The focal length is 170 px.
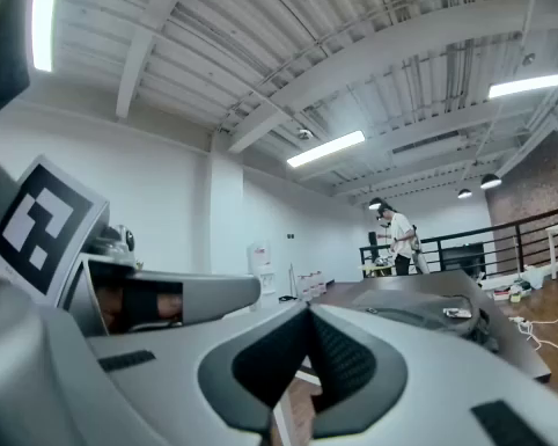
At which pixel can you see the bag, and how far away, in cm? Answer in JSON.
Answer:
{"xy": [426, 307], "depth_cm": 36.2}

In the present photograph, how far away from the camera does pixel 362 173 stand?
4402mm

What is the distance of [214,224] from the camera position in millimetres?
2330

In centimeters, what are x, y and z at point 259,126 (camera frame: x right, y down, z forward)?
(-26.9, -119.8, 202.0)

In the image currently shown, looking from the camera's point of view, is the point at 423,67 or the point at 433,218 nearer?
the point at 423,67

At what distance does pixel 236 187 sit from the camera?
262.6 cm

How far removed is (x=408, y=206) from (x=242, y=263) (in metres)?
5.259

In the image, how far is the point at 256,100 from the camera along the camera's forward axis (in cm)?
197.4

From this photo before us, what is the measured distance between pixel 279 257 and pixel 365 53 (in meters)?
3.271

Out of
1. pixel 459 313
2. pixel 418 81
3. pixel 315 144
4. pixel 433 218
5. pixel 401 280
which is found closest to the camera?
pixel 459 313

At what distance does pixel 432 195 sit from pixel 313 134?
486.6 cm

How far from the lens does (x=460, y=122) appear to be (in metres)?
1.634

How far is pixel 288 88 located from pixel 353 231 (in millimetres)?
5123

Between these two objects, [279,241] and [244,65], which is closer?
[244,65]

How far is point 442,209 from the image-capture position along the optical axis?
153.80 inches

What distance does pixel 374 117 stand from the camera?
2226mm

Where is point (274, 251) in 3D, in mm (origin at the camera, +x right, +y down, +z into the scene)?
(-82, 546, 3277)

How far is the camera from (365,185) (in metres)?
4.577
